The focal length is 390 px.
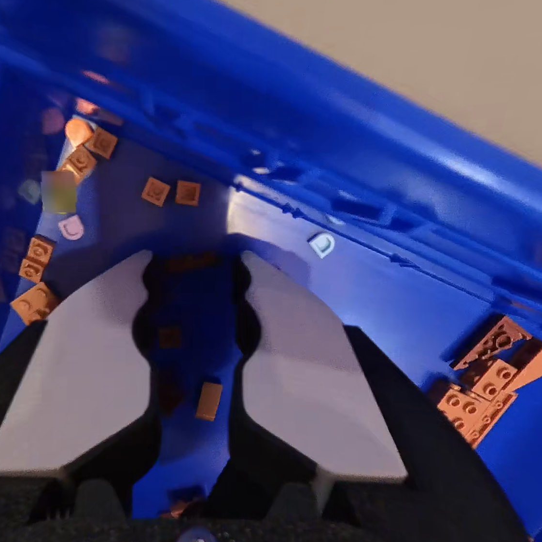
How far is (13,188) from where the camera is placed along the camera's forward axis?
10.5 cm

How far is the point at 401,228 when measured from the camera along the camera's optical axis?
8.4 cm

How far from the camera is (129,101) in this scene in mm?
72

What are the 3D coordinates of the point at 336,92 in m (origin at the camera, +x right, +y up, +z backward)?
(0.006, 0.019, -0.044)

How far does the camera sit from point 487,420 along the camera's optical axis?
0.183 m

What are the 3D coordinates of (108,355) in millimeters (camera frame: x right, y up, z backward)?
(-36, -18, -79)

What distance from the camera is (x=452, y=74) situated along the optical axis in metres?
0.150

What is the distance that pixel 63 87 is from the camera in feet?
0.274

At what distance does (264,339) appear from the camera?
9.1 centimetres

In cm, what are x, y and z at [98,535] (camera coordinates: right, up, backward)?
(-2.3, -3.5, -4.7)

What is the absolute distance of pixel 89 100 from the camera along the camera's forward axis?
8.8 centimetres

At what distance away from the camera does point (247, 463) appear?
0.242ft
